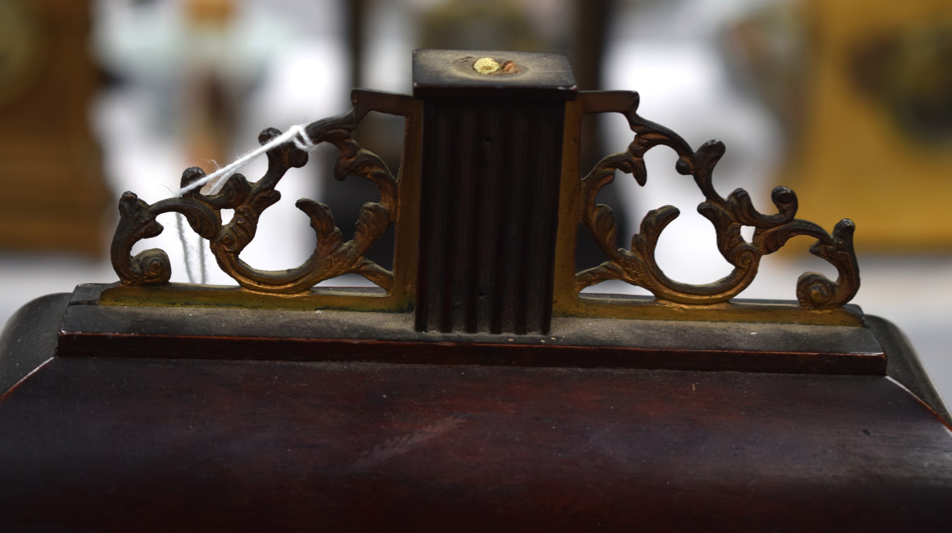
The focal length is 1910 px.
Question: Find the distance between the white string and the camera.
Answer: roughly 43.7 centimeters

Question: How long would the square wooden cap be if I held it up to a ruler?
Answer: roughly 3.6 centimeters

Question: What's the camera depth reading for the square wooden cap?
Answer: roughly 43.0 centimeters

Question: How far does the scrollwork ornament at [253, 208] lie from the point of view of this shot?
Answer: roughly 43.9 centimeters

